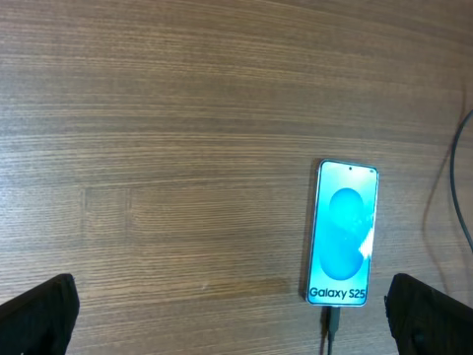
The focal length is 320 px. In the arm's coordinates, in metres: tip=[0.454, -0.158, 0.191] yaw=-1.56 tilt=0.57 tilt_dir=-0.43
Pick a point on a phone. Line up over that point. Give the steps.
Phone: pixel (345, 206)
Where the gripper would land: (175, 227)
Error right in the picture ≈ 0.173 m
Error up in the picture ≈ 0.018 m
Picture right, in the arm's axes = (cos(yaw), sin(yaw)) = (cos(-1.56), sin(-1.56)) = (0.011, -1.000)
Picture up, in the arm's axes = (-sin(yaw), cos(yaw)) = (1.000, 0.011)
Move = error right × picture right + error up × picture up = 0.173 × (0.011, -1.000) + 0.018 × (1.000, 0.011) = (0.020, -0.173) m
Target = tip + move = (0.454, -0.158) + (0.020, -0.173) = (0.474, -0.331) m
Distance to move = √(0.020² + (-0.173)²) = 0.174 m
Lined up before moving (within 0.02 m)? 0.174 ≥ 0.02, so no
